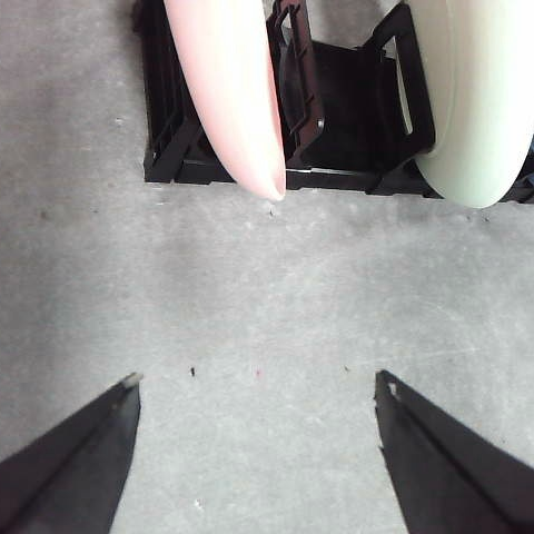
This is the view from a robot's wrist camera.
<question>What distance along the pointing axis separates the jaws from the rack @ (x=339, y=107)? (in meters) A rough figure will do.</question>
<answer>0.30</answer>
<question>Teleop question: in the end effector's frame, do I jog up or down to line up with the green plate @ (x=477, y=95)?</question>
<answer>up</answer>
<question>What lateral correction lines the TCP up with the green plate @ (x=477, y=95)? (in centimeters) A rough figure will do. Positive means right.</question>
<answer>11</answer>
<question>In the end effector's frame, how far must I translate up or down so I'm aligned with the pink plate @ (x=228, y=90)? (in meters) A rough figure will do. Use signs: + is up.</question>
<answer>0.07</answer>
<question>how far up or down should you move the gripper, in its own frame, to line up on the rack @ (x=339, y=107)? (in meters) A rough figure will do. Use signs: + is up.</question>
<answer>0.05</answer>
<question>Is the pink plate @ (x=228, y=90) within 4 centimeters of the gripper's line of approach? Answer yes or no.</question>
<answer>No</answer>
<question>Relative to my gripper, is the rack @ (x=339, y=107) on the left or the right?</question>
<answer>right</answer>
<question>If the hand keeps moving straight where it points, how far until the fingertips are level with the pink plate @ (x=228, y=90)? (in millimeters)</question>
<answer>123</answer>
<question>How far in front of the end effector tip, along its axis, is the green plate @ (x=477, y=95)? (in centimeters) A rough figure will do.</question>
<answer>17</answer>
